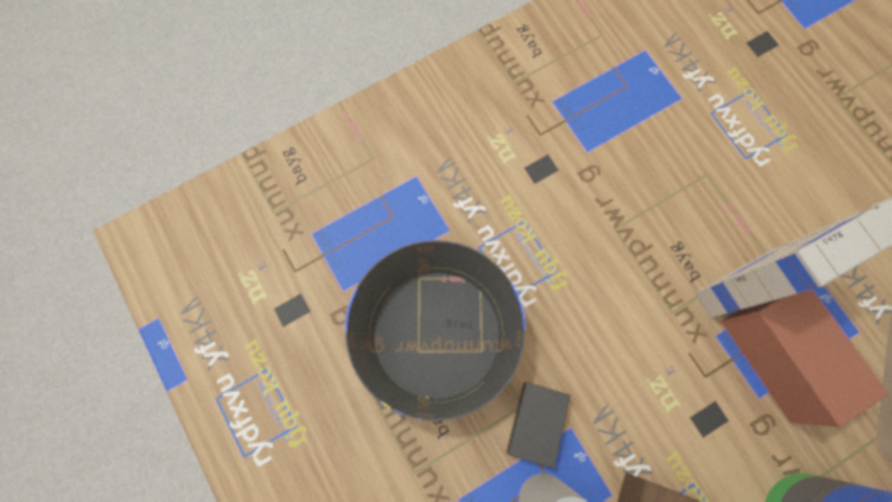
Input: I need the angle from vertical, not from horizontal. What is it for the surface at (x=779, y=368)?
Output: Approximately 0°
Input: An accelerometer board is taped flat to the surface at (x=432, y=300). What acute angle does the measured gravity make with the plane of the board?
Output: Approximately 90°
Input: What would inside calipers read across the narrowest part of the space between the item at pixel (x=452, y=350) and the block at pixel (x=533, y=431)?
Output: Approximately 17 mm
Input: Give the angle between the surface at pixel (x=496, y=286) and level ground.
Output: Approximately 76°
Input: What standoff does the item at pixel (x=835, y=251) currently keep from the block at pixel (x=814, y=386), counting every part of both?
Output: Approximately 4 mm
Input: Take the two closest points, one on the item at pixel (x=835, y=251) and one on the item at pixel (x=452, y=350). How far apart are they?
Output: Approximately 117 mm
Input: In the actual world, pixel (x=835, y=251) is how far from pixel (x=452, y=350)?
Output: Approximately 207 mm
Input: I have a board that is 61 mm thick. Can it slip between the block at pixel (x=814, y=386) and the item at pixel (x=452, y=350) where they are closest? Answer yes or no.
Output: Yes
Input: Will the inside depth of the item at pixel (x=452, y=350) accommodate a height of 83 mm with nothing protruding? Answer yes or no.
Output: No
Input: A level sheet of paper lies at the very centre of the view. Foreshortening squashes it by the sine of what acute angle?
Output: Approximately 76°
